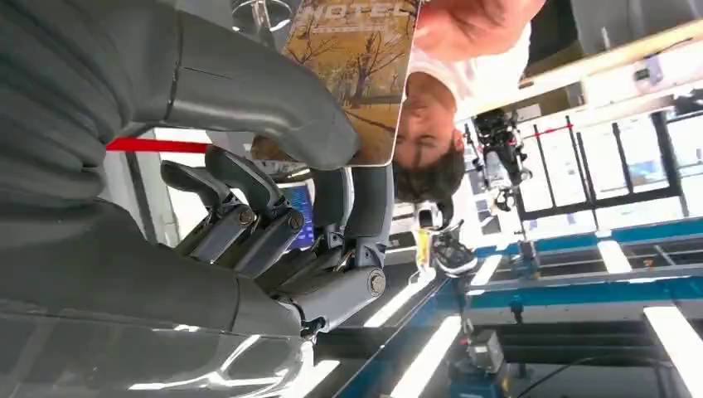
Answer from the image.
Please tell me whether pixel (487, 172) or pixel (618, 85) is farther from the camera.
pixel (487, 172)
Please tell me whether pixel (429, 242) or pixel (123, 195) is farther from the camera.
pixel (123, 195)
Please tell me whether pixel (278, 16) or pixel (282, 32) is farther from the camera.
pixel (282, 32)
